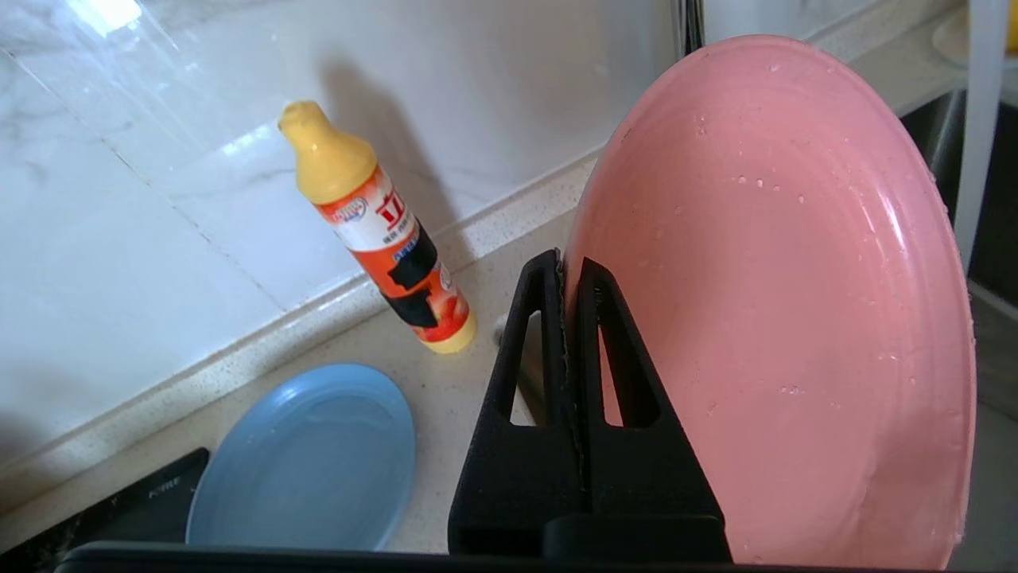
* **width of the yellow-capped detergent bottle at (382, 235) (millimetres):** 57
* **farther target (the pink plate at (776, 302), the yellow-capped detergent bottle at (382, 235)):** yellow-capped detergent bottle
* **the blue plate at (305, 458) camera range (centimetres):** 45.9
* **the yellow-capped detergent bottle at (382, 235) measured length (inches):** 9.7
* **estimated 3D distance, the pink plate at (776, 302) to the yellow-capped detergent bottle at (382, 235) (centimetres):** 29.0
